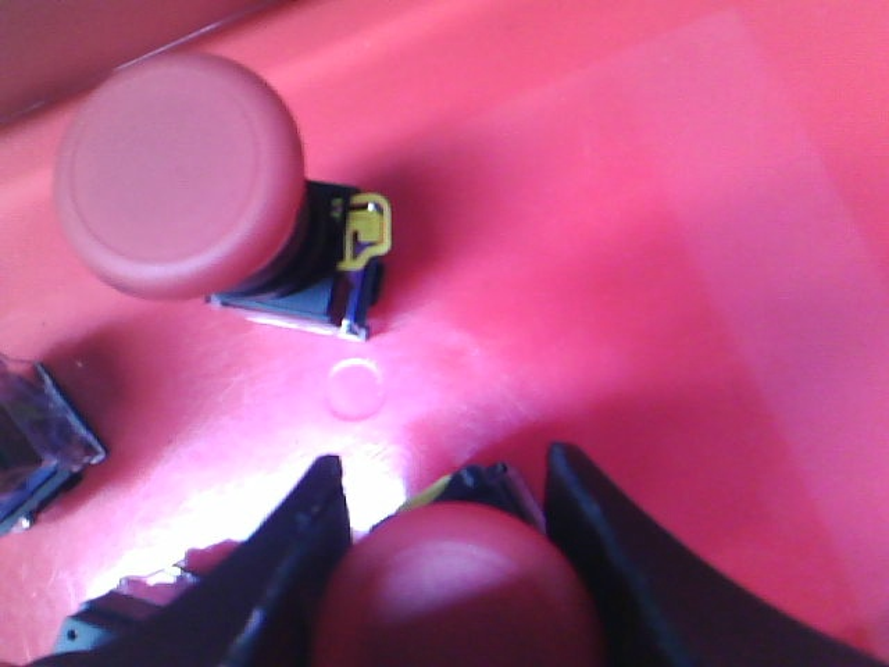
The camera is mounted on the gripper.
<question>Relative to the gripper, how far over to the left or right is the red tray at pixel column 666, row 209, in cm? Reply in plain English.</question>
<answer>The lateral offset of the red tray at pixel column 666, row 209 from the gripper fingertips is 5.1 cm to the right.</answer>
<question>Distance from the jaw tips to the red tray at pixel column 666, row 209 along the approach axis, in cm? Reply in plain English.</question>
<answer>The approach-axis offset between the TCP and the red tray at pixel column 666, row 209 is 6.7 cm.</answer>
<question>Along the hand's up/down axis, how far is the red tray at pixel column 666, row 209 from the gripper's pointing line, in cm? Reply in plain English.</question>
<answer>In the gripper frame, the vertical correction needed to align with the red tray at pixel column 666, row 209 is 3.7 cm up.</answer>
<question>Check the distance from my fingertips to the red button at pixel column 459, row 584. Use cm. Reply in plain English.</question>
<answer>The red button at pixel column 459, row 584 lies roughly 3.4 cm from the fingertips.</answer>
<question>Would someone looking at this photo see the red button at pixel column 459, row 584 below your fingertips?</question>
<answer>Yes.</answer>
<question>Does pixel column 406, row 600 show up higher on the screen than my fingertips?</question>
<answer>No.</answer>
